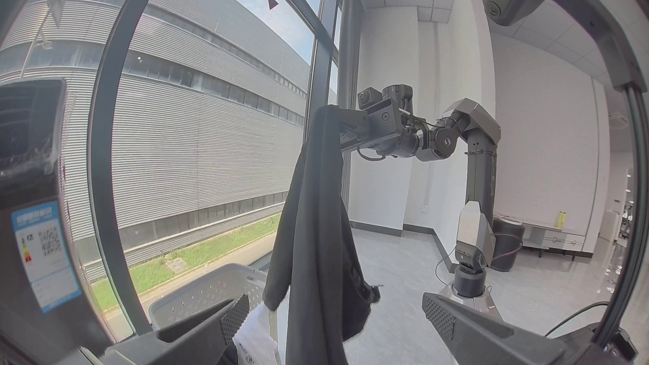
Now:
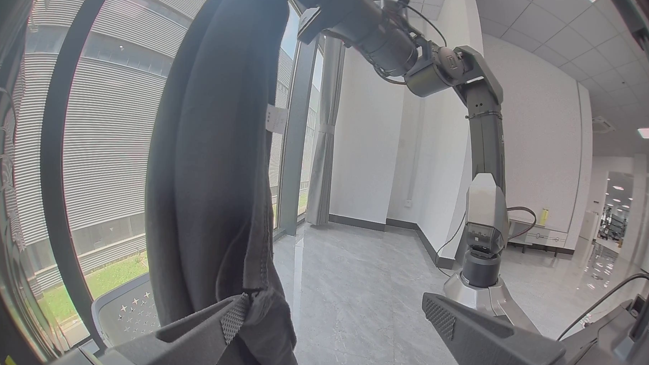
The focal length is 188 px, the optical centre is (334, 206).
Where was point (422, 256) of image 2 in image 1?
[436, 262]
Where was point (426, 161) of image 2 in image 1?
[442, 168]
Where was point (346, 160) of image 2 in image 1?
[363, 169]
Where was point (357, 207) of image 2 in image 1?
[375, 214]
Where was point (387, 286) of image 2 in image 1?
[399, 291]
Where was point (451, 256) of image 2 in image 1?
hidden
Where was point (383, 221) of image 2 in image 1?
[400, 227]
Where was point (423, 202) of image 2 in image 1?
[439, 208]
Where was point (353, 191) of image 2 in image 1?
[370, 198]
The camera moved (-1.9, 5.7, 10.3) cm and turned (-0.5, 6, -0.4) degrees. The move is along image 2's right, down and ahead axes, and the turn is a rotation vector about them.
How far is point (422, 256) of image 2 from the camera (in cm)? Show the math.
Match in image 1: (436, 262)
Lens distortion: too large to triangulate
Estimated depth ~ 156.6 cm
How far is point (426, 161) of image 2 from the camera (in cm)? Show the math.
Match in image 1: (442, 168)
Lens distortion: too large to triangulate
Estimated depth ~ 202.8 cm
